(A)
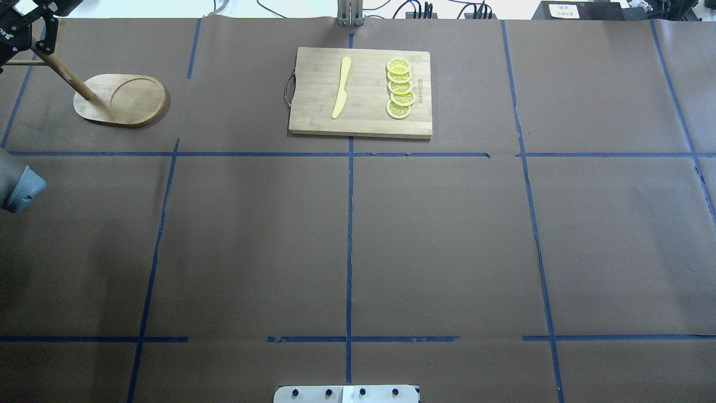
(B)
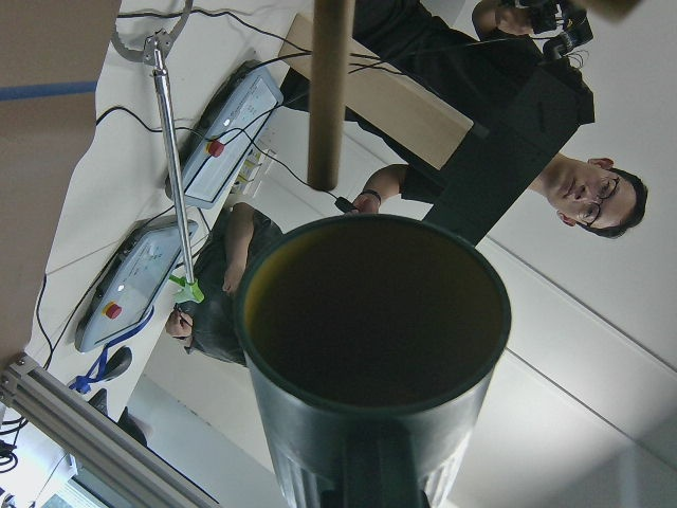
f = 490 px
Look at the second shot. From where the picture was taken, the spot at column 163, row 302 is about 130.6 centimetres away.
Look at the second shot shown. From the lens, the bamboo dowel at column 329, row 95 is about 12.6 centimetres away.
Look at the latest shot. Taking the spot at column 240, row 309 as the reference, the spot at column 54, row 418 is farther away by 43.2 centimetres.
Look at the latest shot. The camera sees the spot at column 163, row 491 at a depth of 57.0 centimetres.
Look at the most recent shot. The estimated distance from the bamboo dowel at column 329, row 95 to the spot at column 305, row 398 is 7.5 centimetres.
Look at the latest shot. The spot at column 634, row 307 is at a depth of 223.7 centimetres.
